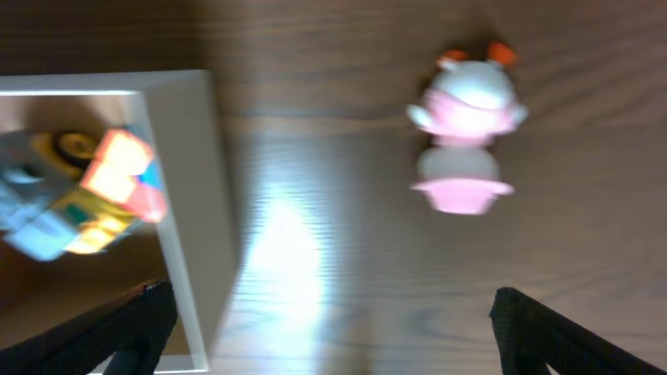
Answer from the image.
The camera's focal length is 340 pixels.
**How much do the fingers need to go left or right to get in line with the toy at pixel <473, 113>? Roughly is fine.**
Right: 91 millimetres

**Where is the toy at pixel <473, 113> vertically relative to where my hand is pointing, in the wrist camera image? Roughly is fine.**
Up: 24 millimetres

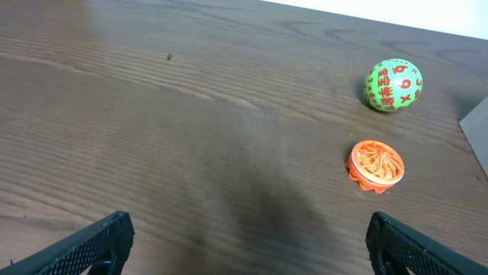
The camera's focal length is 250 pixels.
**How much do the fingers need to go left or right to get in line with the orange disc toy? Roughly is fine.**
Right: 128 millimetres

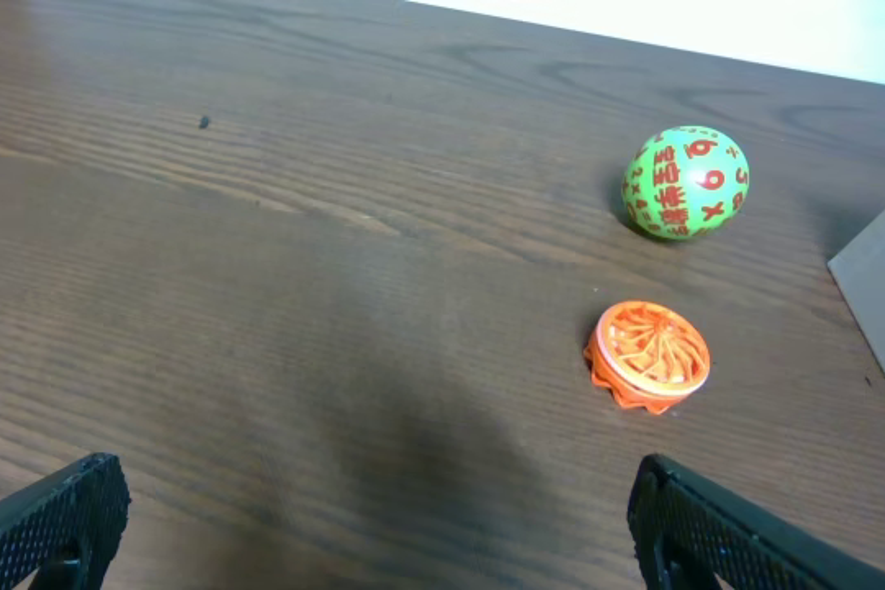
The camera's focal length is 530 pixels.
**How much do the fingers need to go left or right to get in line with the orange disc toy? Roughly is fine.**
Right: 128 millimetres

